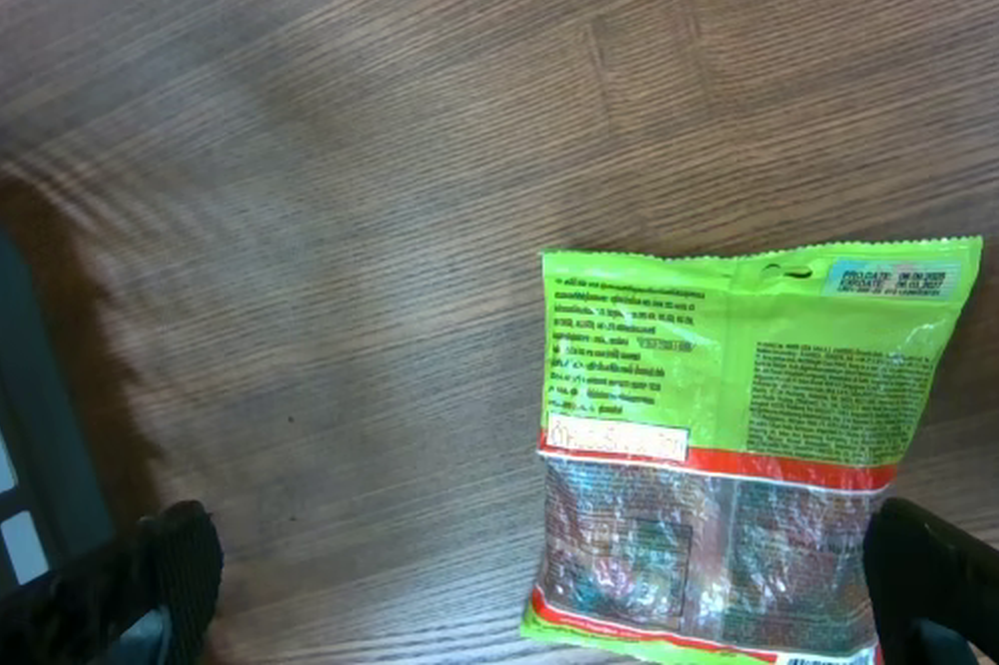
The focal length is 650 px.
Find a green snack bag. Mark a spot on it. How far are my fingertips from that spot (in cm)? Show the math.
Where the fingertips would meet: at (540, 536), depth ≈ 9.5 cm
Green snack bag: at (737, 373), depth ≈ 22.1 cm
Forward = object depth − fingertip depth = 22.1 − 9.5 = 12.6 cm
Right of the fingertips ≈ 6.6 cm
Down from the fingertips ≈ -1.1 cm
Total distance = √(forward² + right² + down²) = √(12.6² + 6.6² + (-1.1)²) = 14.3 cm
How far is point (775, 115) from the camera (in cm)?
23.6
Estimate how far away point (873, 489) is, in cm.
21.6
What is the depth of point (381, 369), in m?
0.269
